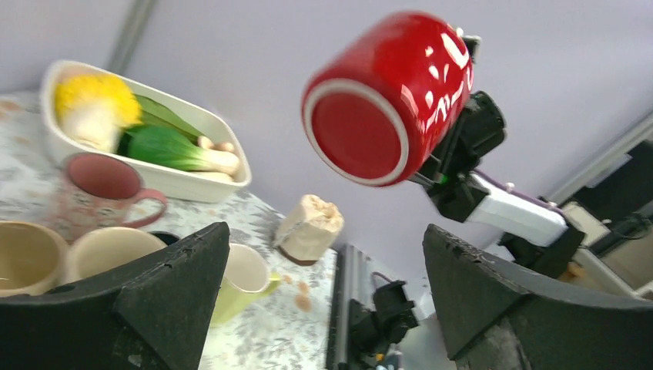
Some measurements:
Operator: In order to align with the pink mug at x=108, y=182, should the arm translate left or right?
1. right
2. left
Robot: 2. left
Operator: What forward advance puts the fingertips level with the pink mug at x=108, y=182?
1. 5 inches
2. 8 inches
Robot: 2. 8 inches
